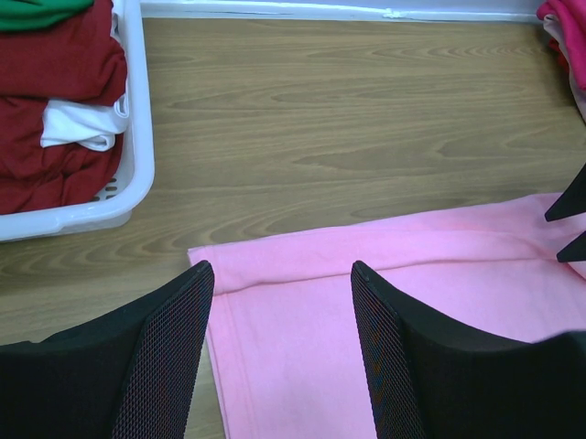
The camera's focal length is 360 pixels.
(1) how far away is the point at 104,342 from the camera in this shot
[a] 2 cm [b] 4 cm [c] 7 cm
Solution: c
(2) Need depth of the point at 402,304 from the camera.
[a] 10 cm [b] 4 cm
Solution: a
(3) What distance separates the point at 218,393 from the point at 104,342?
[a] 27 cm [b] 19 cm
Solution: a
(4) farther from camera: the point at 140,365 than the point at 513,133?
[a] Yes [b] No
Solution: b
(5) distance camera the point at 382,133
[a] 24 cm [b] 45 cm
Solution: b
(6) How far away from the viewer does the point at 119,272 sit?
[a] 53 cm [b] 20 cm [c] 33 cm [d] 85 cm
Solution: c
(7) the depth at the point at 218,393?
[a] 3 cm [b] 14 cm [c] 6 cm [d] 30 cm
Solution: d
